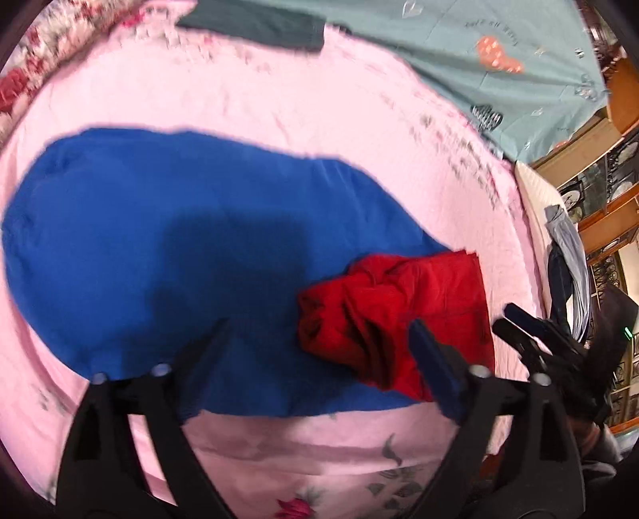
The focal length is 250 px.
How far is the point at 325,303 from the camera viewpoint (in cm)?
14.3

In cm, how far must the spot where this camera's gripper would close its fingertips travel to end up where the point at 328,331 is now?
1.1

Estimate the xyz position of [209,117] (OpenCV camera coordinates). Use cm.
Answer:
(-10.6, -13.2, 19.4)

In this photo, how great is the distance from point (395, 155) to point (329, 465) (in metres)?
0.350

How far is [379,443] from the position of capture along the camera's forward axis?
0.146m

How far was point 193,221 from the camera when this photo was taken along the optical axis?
133mm

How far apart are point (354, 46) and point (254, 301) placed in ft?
1.765

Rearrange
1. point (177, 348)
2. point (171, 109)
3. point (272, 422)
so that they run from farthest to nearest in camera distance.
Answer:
point (171, 109)
point (272, 422)
point (177, 348)

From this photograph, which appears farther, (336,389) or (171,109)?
(171,109)

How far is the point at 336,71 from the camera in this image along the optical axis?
0.332m

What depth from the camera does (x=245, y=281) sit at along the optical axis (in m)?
0.137

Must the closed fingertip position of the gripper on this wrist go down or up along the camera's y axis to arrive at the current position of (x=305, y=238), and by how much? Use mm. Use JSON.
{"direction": "up", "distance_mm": 46}

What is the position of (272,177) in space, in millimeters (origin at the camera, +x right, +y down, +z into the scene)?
(-33, -55, 167)

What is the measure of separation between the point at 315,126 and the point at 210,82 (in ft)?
0.448

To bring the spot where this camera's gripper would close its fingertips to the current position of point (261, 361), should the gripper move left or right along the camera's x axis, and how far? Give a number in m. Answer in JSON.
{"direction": "left", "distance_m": 0.032}

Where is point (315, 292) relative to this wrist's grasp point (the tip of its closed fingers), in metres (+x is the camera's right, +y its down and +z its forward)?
(-0.002, -0.012, 0.017)

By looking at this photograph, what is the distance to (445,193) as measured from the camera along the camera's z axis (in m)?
0.338

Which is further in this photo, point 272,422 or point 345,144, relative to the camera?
point 345,144

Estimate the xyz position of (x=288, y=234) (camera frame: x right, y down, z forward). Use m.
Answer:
(-0.021, -0.013, 0.162)

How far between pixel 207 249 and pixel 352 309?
0.091 meters

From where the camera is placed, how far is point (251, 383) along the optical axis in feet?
0.386

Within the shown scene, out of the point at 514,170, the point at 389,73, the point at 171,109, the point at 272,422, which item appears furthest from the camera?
the point at 514,170

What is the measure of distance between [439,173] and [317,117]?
0.223 meters

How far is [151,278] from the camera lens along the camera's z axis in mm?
111

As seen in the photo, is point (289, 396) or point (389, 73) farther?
point (389, 73)

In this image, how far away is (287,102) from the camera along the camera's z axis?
0.816ft

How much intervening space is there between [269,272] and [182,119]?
17.2cm
